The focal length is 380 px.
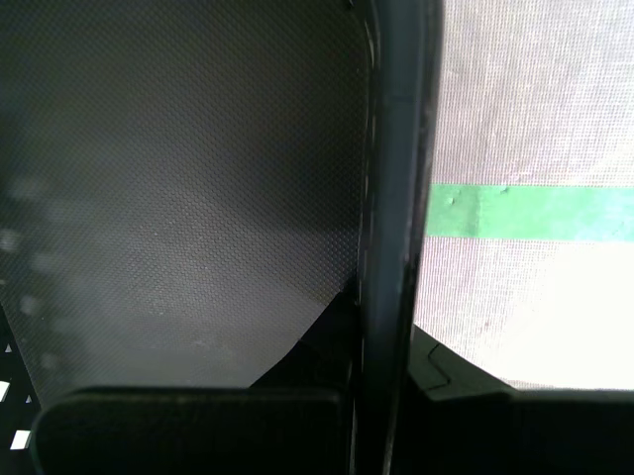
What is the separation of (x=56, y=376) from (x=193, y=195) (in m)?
0.110

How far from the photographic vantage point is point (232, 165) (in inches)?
4.85

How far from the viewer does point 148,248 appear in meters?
0.138

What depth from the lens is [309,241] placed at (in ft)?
0.417

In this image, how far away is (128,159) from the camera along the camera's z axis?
0.128 meters

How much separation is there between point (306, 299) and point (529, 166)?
0.087 metres

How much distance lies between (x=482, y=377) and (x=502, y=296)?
0.290 ft

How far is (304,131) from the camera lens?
116mm

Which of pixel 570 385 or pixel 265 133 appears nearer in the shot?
pixel 265 133

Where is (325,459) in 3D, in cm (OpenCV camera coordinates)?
(0.0, 2.1, 3.6)

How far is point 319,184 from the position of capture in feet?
0.394

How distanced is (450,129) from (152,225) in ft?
0.352

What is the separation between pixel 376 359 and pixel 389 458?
20mm

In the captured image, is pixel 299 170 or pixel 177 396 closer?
pixel 177 396

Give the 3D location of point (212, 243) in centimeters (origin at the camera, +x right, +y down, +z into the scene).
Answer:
(-3.9, 0.2, 13.3)

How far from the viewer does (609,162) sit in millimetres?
120

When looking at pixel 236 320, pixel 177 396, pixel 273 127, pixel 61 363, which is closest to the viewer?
pixel 177 396

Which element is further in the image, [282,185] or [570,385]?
[570,385]

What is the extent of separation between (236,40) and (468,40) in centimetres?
7.0

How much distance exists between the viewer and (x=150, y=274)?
0.142m

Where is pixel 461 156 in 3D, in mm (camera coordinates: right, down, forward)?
(46, -28, 127)

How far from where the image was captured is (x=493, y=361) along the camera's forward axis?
0.149 meters

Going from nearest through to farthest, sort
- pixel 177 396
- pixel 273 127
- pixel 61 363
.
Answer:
1. pixel 177 396
2. pixel 273 127
3. pixel 61 363
